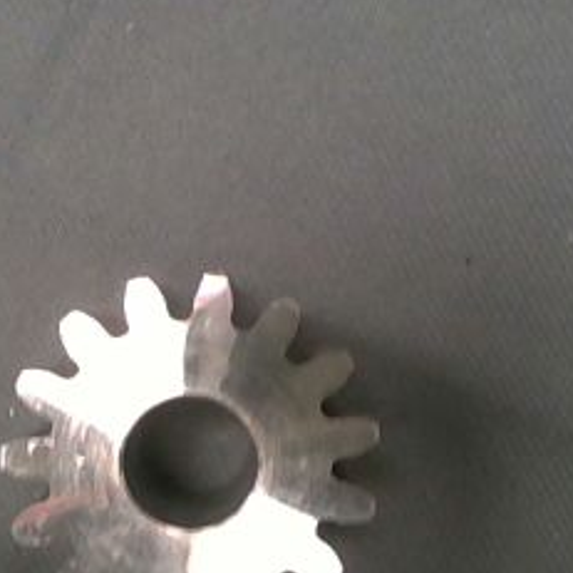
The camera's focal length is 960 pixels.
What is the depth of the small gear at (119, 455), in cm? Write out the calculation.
True size ~ 4.3 cm
Opposite edges: (3, 448), (330, 469)
Size in the image = sqrt((330 - 3)**2 + (469 - 448)**2) = 328 px
Distance from the camera = focal length * true size / size in the image = 960 * 4.3 / 328 = 12.6 cm
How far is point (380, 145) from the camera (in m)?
0.127
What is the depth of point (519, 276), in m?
0.129
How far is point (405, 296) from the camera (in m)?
0.129
